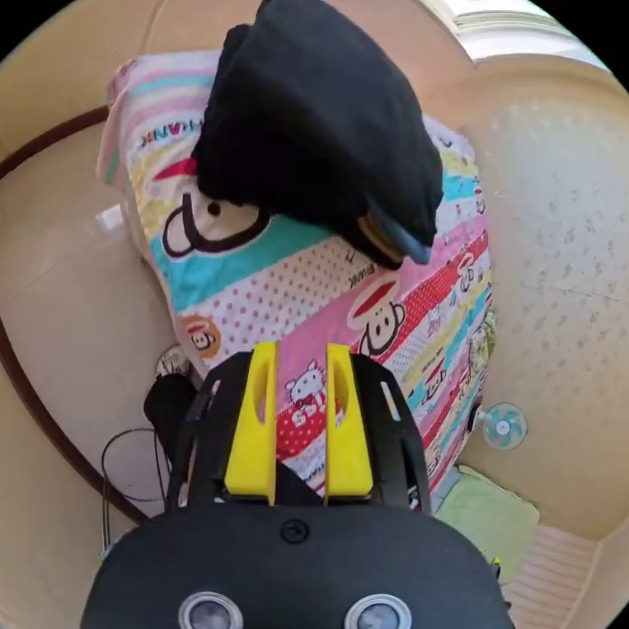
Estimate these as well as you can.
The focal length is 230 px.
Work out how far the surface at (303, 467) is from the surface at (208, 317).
Measured point to point, the surface at (303, 467) and the surface at (208, 317) are 32.8 centimeters apart.
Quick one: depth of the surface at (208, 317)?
The distance between the camera and the surface at (208, 317) comes out to 29.0 centimeters.
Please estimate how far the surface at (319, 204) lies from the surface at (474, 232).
Taking depth into account, the surface at (319, 204) and the surface at (474, 232) are 102.6 centimeters apart.
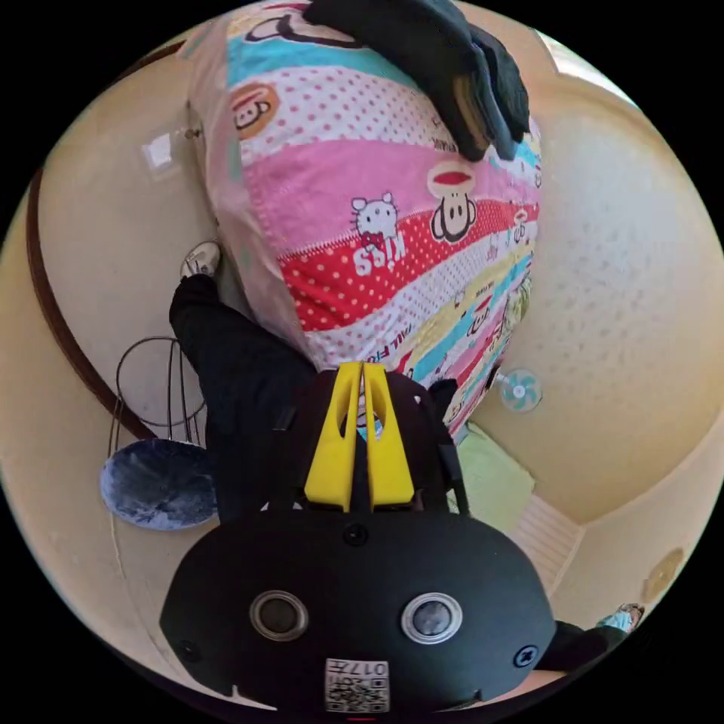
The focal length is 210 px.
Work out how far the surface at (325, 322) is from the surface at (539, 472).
Measured point to point, the surface at (325, 322) and the surface at (539, 472) are 259.9 centimeters apart.
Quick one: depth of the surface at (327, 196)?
The distance between the camera and the surface at (327, 196) comes out to 17.0 centimeters.
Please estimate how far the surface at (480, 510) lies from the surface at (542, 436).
Taking depth into account, the surface at (480, 510) and the surface at (542, 436) are 90.1 centimeters apart.
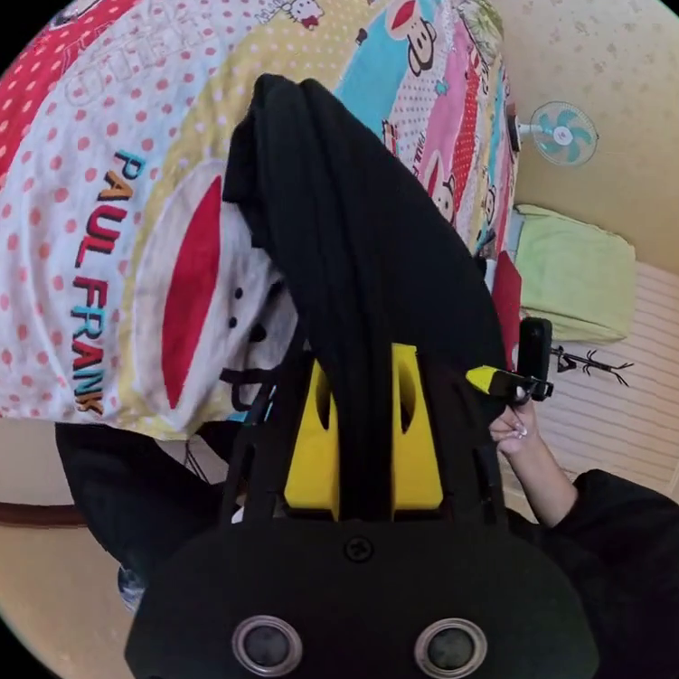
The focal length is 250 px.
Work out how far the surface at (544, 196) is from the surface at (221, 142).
Measured point to point, the surface at (544, 196) and the surface at (221, 142) are 207.1 centimeters apart.
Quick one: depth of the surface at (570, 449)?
The distance between the camera and the surface at (570, 449) comes out to 146.4 centimeters.
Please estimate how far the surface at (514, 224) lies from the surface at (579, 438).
Taking depth into account, the surface at (514, 224) and the surface at (579, 438) are 181.6 centimeters apart.
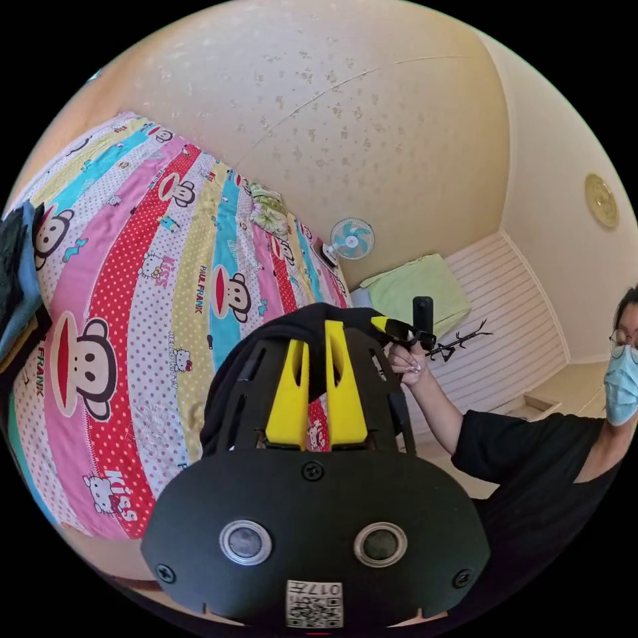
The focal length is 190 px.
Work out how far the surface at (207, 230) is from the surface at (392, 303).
Measured point to point, the surface at (207, 230) and the surface at (392, 303) are 183.8 centimeters apart.
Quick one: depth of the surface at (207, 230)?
The distance between the camera and the surface at (207, 230) comes out to 55.8 centimeters.
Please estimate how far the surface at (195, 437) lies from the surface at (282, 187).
Taking depth into account, the surface at (195, 437) and the surface at (282, 187) are 134.7 centimeters apart.
